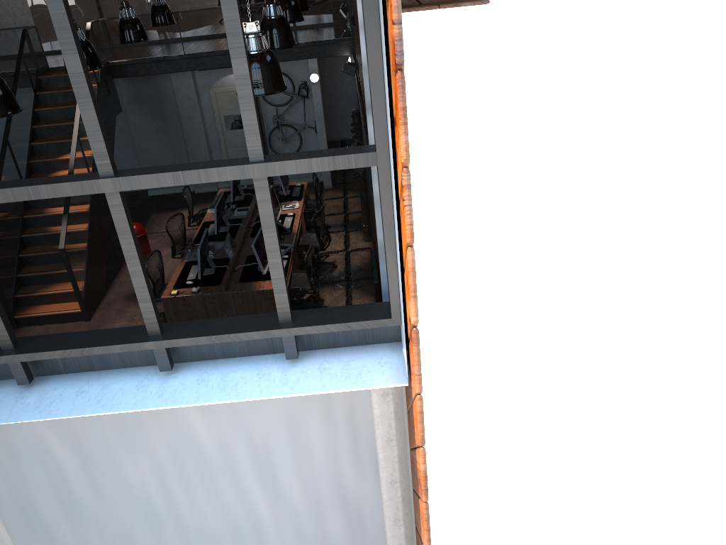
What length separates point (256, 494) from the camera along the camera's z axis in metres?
3.99

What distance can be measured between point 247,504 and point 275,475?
0.31m

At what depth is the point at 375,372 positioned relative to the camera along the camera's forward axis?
2968 mm

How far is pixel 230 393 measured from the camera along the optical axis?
2.93 m

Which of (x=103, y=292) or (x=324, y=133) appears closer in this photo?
(x=103, y=292)

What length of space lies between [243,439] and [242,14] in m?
9.59

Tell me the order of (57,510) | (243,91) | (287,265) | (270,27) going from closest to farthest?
1. (243,91)
2. (57,510)
3. (270,27)
4. (287,265)

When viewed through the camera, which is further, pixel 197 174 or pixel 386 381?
pixel 386 381

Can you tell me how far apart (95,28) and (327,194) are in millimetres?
5366

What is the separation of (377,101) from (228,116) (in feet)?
39.4

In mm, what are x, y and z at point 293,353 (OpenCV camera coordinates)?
(-336, 391, 3055)

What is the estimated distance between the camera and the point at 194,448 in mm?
3781

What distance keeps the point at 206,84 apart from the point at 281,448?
36.8 ft

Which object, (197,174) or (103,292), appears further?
(103,292)

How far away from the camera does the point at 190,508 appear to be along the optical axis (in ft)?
13.2

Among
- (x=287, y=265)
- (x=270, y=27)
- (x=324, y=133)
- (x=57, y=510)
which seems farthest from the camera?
(x=324, y=133)

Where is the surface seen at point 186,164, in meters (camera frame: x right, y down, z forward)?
(-0.74, -0.45, 2.64)

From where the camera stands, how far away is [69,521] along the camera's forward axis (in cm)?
403

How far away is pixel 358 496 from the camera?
403 cm

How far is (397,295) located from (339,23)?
9834mm

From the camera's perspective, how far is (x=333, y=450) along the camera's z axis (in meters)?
3.83

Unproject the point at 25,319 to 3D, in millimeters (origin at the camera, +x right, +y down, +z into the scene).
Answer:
(-5235, 732, 9763)

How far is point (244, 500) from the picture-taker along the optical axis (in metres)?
4.01
